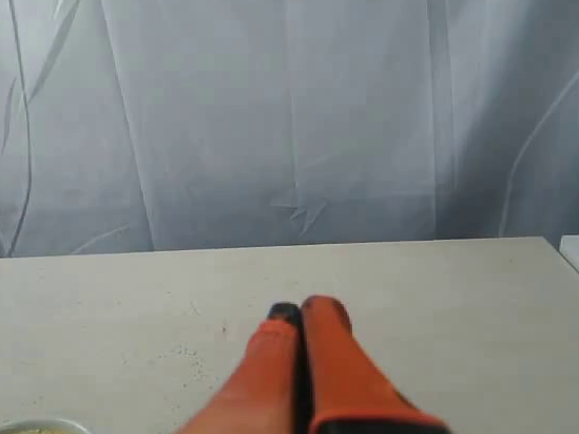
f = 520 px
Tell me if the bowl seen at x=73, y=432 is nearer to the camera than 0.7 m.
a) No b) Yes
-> b
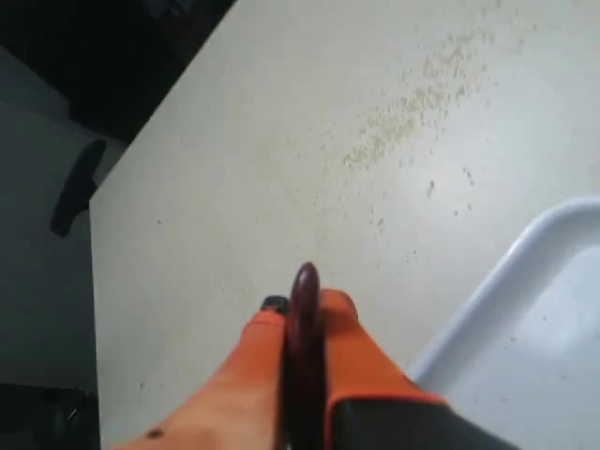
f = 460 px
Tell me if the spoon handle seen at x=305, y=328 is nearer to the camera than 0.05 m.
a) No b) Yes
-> a
